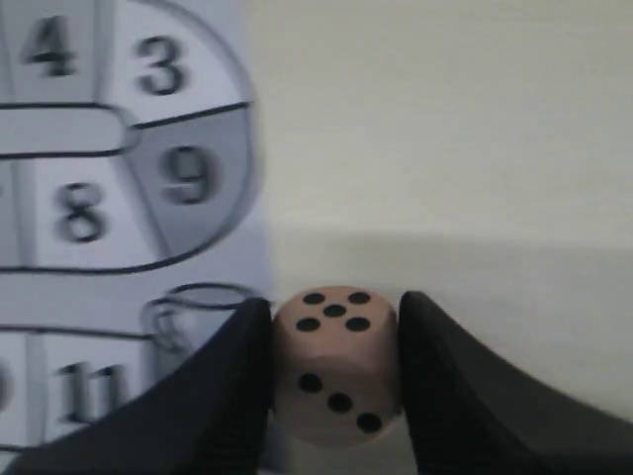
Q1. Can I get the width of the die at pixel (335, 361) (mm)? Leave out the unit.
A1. 28

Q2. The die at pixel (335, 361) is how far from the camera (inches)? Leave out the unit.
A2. 4.2

